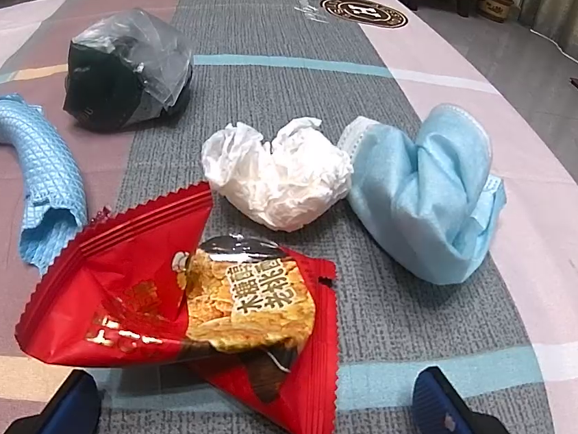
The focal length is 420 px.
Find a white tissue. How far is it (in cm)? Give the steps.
Location: (285, 179)
Edge pixels: (231, 202), (320, 133)
Size in the image = sqrt((320 - 231)^2 + (202 - 133)^2) = 113 px
Real size ≈ 4.1 cm
Depth = focal length * real size / size in the image = 420 * 4.1 / 113 = 15.2 cm
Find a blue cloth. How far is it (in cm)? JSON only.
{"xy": [53, 217], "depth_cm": 14.7}
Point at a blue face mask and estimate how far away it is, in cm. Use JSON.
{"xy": [426, 195], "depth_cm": 11.2}
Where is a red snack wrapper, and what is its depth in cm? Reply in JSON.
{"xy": [136, 291], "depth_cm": 10.3}
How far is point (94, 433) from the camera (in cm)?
10.8
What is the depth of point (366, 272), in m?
0.151
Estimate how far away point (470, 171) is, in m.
0.120
